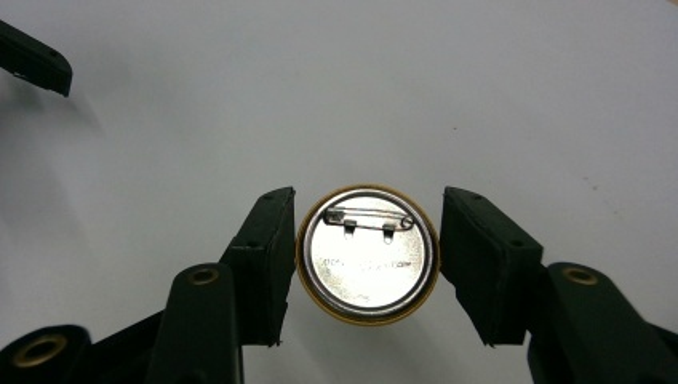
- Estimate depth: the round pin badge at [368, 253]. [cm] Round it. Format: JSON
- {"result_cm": 9}
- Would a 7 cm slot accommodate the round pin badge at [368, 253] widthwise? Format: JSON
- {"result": true}
